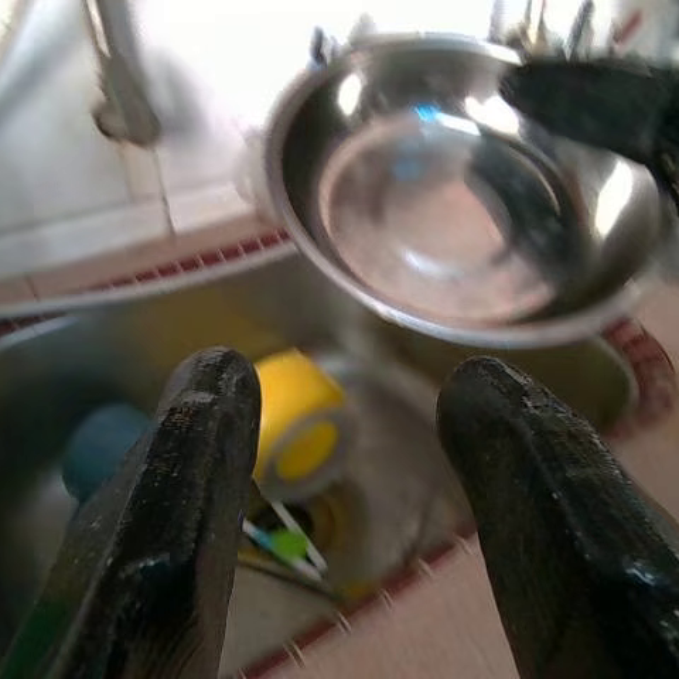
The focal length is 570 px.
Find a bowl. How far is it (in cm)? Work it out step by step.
Position in the image: (483, 229)
Edges: (315, 69), (603, 326)
Size in the image = √((603 − 315)² + (326 − 69)²) = 386 px
Physical size ≈ 15.2 cm
Depth = focal length × physical size ÷ size in the image = 570 × 15.2 ÷ 386 = 22.4 cm
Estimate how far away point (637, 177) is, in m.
0.223
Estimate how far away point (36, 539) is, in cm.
41.5
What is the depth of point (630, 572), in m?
0.056
